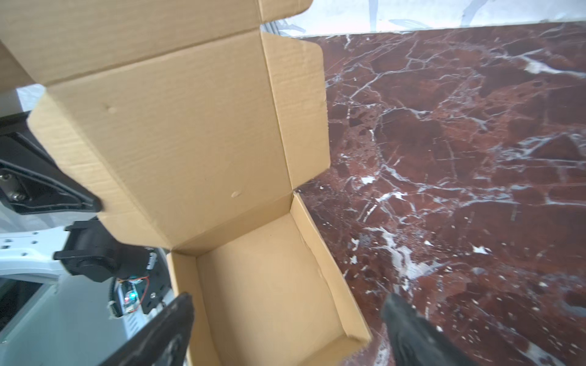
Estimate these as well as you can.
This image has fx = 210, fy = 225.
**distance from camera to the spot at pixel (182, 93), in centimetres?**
about 13.4 cm

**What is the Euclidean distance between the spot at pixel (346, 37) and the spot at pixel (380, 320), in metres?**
about 0.627 m

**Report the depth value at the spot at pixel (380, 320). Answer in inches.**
about 9.8 in

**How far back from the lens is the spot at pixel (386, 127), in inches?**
about 14.8 in

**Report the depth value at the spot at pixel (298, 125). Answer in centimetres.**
about 18.4 cm

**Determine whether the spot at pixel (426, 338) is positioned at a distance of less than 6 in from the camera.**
yes

